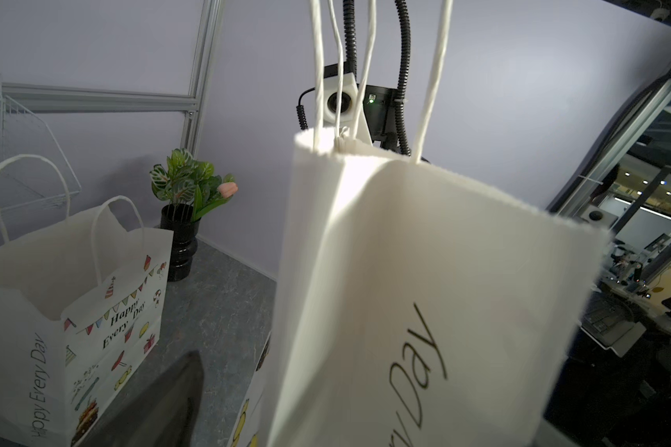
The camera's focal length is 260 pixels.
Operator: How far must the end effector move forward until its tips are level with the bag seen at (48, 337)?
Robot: Still 143mm.
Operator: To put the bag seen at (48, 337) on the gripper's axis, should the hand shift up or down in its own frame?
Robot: The gripper should go down.
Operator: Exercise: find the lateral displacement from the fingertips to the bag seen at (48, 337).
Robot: I'd say 304mm to the left.
